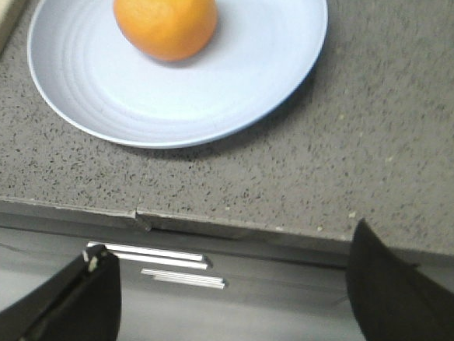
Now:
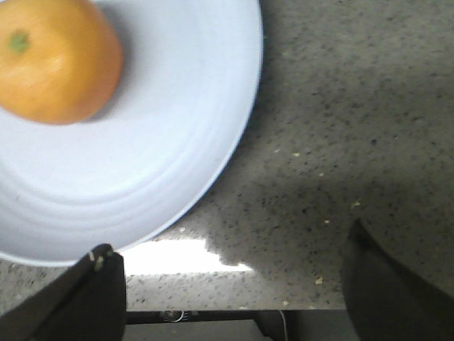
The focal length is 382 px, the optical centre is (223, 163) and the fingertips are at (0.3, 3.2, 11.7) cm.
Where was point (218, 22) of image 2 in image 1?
[291, 19]
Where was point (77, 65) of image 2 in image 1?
[193, 4]
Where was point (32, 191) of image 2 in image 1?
[115, 108]
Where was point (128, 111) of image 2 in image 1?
[208, 66]
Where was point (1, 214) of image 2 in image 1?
[87, 115]
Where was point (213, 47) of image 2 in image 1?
[283, 35]
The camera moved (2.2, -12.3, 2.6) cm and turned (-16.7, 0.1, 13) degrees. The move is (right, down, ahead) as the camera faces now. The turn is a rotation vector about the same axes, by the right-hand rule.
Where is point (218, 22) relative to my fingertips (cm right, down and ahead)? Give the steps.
In image 1: (291, 19)
Lens distortion: small
Without the rotation = (291, 19) rotated by (16.7, -0.1, -13) degrees = (248, -142)
Disparity in y = -142 - 22 = -164 px
Pixels from centre = -142 - 163 = -305 px
Depth = (focal length * move down - pixels from centre * move ahead) / disparity = (382 * (-12.3) - (-305) * 2.6) / (-164) = (-4698.6 - (-793)) / (-164) = -3905.6 / (-164) = 23.8 cm
Right of the camera = (x - centre x) * depth / focal length = (218 - 223) * 23.8 / 382 = -0.3 cm
Down from the camera = (y - centre y) * depth / focal length = (22 - 163) * 23.8 / 382 = -8.8 cm
From the fingertips = (right, down, depth) - fingertips = (-0.3, -8.8, 23.8) - (0.3, 3.2, 11.7) = (-0.6, -12.0, 12.1) cm
Between the fingers? no
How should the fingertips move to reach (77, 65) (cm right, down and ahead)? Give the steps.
In image 1: (193, 4)
Lens distortion: small
Without the rotation = (193, 4) rotated by (16.7, -0.1, -13) degrees = (131, -134)
Disparity in y = -134 - 65 = -199 px
Pixels from centre = -134 - 163 = -297 px
Depth = (focal length * move down - pixels from centre * move ahead) / disparity = (382 * (-12.3) - (-297) * 2.6) / (-199) = (-4698.6 - (-772.2)) / (-199) = -3926.4 / (-199) = 19.7 cm
Right of the camera = (x - centre x) * depth / focal length = (77 - 223) * 19.7 / 382 = -7.5 cm
Down from the camera = (y - centre y) * depth / focal length = (65 - 163) * 19.7 / 382 = -5.1 cm
From the fingertips = (right, down, depth) - fingertips = (-7.5, -5.1, 19.7) - (0.3, 3.2, 11.7) = (-7.8, -8.3, 8.0) cm
Between the fingers? no
